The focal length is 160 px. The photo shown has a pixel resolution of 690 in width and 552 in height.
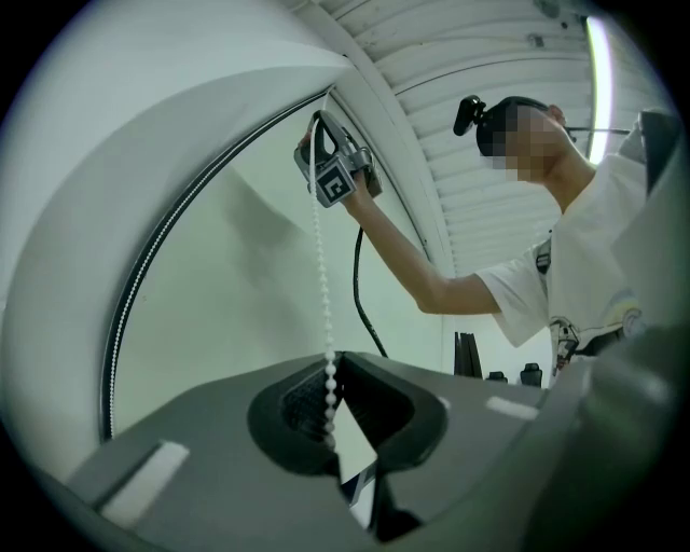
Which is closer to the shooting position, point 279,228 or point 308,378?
point 308,378

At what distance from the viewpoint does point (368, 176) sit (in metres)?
0.292

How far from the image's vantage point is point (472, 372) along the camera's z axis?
1.953 meters

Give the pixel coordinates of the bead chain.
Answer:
(320, 270)

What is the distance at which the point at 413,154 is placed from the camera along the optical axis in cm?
95.6

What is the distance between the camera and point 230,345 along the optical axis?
213 mm

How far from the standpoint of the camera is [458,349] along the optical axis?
227.0 centimetres

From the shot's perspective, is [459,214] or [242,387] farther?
[459,214]

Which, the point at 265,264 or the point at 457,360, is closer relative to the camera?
the point at 265,264

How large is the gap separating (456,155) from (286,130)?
1439 mm

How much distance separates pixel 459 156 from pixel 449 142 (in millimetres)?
165

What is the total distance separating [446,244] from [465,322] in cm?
169.7

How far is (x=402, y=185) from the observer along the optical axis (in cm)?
114.3

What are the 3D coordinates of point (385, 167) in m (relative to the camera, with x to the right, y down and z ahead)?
(0.299, -0.770, 1.025)

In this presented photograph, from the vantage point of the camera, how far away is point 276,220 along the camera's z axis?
1.033 ft

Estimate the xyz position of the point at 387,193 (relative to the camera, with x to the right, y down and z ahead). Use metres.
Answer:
(0.296, -0.549, 1.011)

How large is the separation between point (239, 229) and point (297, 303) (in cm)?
18.0

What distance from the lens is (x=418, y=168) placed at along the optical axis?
3.397ft
